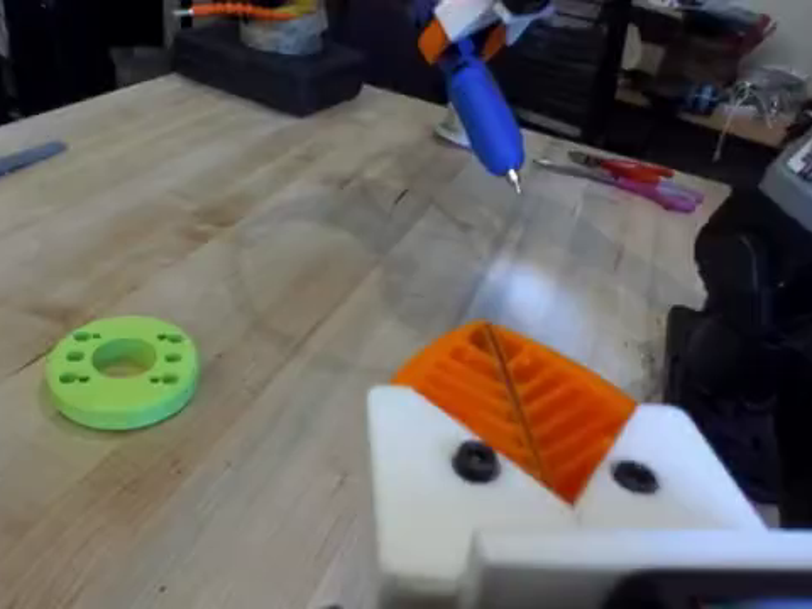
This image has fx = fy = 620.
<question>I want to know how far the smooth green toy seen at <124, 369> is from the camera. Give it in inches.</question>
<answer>about 15.5 inches</answer>
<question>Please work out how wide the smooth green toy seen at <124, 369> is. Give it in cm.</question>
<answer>about 8.8 centimetres</answer>
